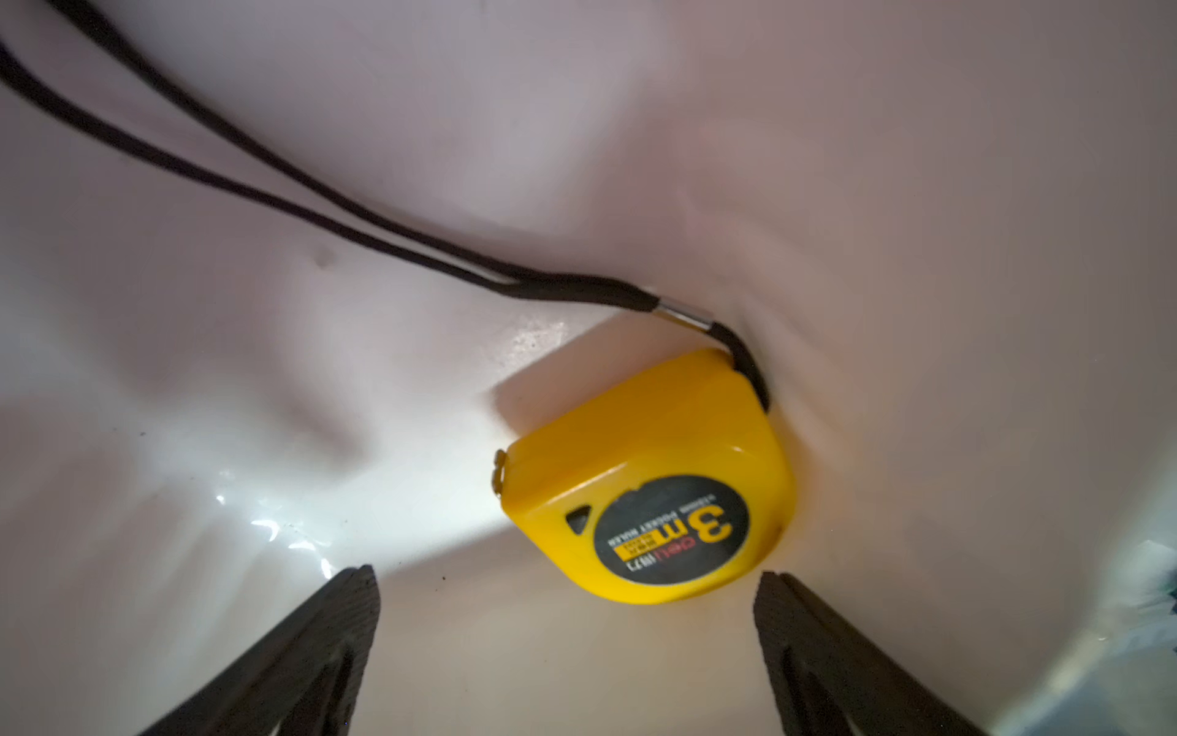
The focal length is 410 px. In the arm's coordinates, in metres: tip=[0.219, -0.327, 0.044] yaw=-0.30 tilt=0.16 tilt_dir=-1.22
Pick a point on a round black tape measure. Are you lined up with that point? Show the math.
Round black tape measure: pixel (672, 527)
Spot straight below the gripper: (568, 557)
Offset right in the picture ≈ 0.026 m
Offset up in the picture ≈ 0.008 m
Picture right, in the arm's axes = (cos(yaw), sin(yaw)) = (cos(-0.30), sin(-0.30)) = (0.955, -0.296)
Picture up, in the arm's axes = (-sin(yaw), cos(yaw)) = (0.296, 0.955)
Move = offset right × picture right + offset up × picture up = 0.026 × (0.955, -0.296) + 0.008 × (0.296, 0.955) = (0.027, 0.000) m
New position = tip + move = (0.219, -0.327) + (0.027, 0.000) = (0.246, -0.327) m
Distance to move = √(0.027² + 0.000²) = 0.027 m
Lined up (within 0.02 m)? 0.027 ≥ 0.02, so no
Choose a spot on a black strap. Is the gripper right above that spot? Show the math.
Black strap: pixel (521, 282)
Spot straight below the gripper: (568, 557)
Offset right in the picture ≈ -0.007 m
Offset up in the picture ≈ 0.061 m
Picture right, in the arm's axes = (cos(yaw), sin(yaw)) = (cos(-0.30), sin(-0.30)) = (0.955, -0.296)
Picture up, in the arm's axes = (-sin(yaw), cos(yaw)) = (0.296, 0.955)
Move = offset right × picture right + offset up × picture up = -0.007 × (0.955, -0.296) + 0.061 × (0.296, 0.955) = (0.011, 0.060) m
New position = tip + move = (0.219, -0.327) + (0.011, 0.060) = (0.230, -0.267) m
Distance to move = √(0.011² + 0.060²) = 0.061 m
Lined up (within 0.02 m)? 0.061 ≥ 0.02, so no
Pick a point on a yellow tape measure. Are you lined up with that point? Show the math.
Yellow tape measure: pixel (647, 489)
Spot straight below the gripper: (568, 557)
Offset right in the picture ≈ 0.019 m
Offset up in the picture ≈ 0.020 m
Picture right, in the arm's axes = (cos(yaw), sin(yaw)) = (cos(-0.30), sin(-0.30)) = (0.955, -0.296)
Picture up, in the arm's axes = (-sin(yaw), cos(yaw)) = (0.296, 0.955)
Move = offset right × picture right + offset up × picture up = 0.019 × (0.955, -0.296) + 0.020 × (0.296, 0.955) = (0.024, 0.013) m
New position = tip + move = (0.219, -0.327) + (0.024, 0.013) = (0.243, -0.314) m
Distance to move = √(0.024² + 0.013²) = 0.027 m
Lined up (within 0.02 m)? 0.027 ≥ 0.02, so no
